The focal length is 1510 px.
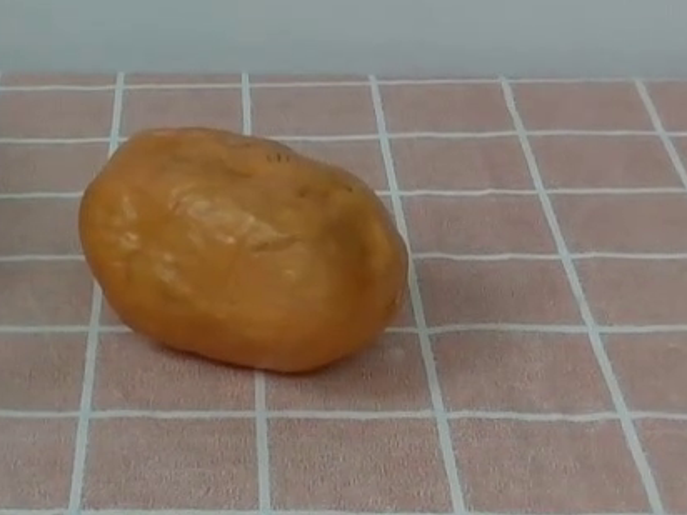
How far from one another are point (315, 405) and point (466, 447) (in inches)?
1.63

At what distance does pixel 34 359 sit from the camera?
0.426m

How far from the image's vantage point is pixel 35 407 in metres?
0.408

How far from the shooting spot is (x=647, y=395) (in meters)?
0.427

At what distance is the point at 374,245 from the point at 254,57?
0.740 ft

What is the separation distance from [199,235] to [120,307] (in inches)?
1.55

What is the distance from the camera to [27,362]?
1.391ft

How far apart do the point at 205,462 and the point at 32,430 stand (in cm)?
4.8

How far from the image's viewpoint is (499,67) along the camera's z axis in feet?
2.026

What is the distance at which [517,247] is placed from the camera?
1.609ft

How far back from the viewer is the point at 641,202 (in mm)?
515

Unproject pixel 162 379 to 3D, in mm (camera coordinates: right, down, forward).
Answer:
(-50, 34, 421)

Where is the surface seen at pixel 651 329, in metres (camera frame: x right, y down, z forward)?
(0.087, 0.021, 0.454)

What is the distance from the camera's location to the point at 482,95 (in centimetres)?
58.0

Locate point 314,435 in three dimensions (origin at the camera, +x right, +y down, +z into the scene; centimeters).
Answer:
(-0.8, 4.8, 40.5)

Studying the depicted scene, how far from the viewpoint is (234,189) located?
40.5cm
